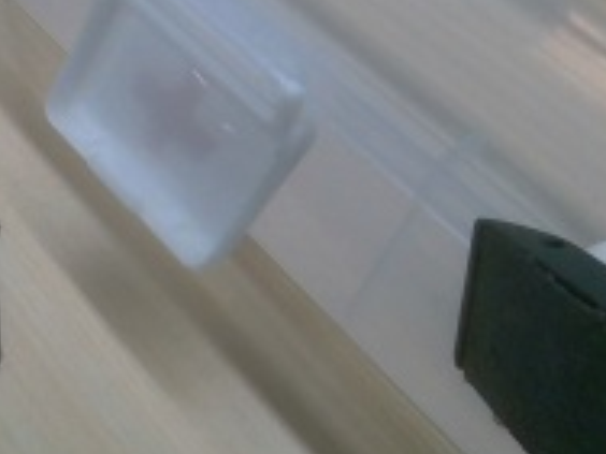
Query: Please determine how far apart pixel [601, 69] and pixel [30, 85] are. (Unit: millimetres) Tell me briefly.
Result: Roughly 223 millimetres in a straight line.
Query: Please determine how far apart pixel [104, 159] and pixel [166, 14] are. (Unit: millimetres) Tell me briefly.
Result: Roughly 44 millimetres in a straight line.
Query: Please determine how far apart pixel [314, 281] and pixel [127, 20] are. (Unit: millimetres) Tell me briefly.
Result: Roughly 99 millimetres in a straight line.
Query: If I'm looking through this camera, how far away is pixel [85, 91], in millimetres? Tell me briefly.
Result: Looks like 186 millimetres.
